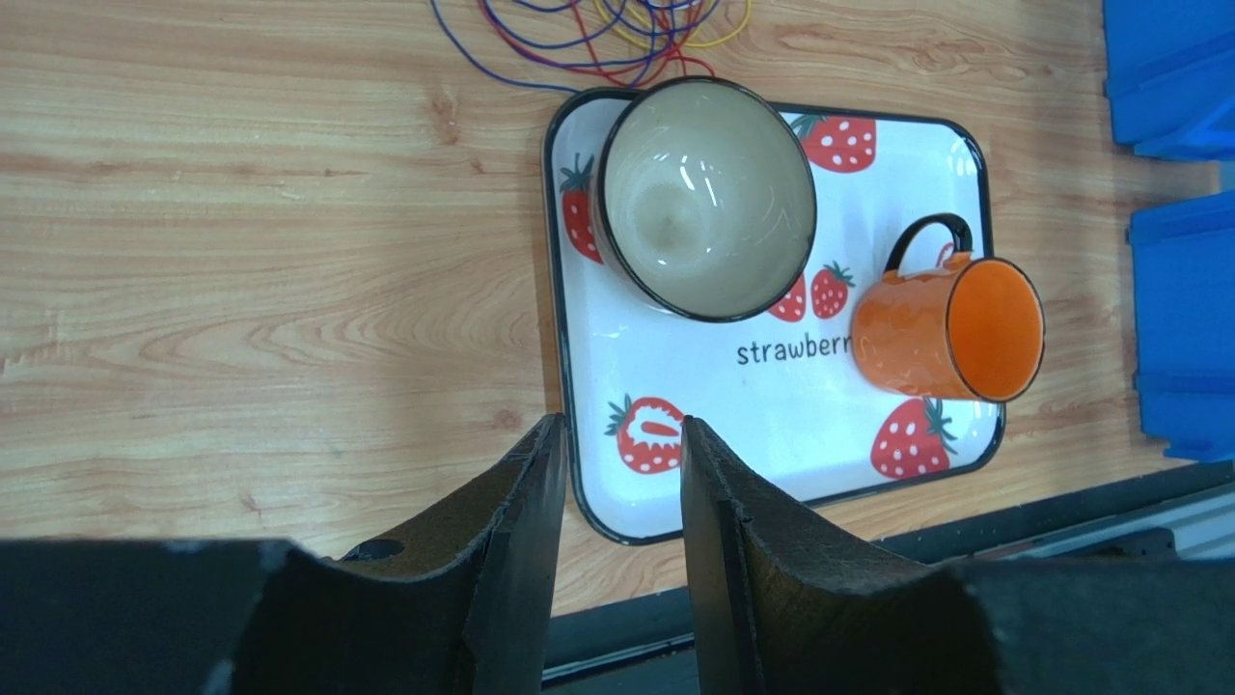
With the orange mug at pixel (941,350) as the reference, the bowl at pixel (705,184) lies to the left in the picture.
For the bowl at pixel (705,184) versus the strawberry tray at pixel (834,437) in the camera frame, the vertical direction is up.
Measured along the camera's axes, the move that sends the strawberry tray at pixel (834,437) to where the orange mug at pixel (941,350) is comes to 4.2 cm right, 6.0 cm up and 6.7 cm back.
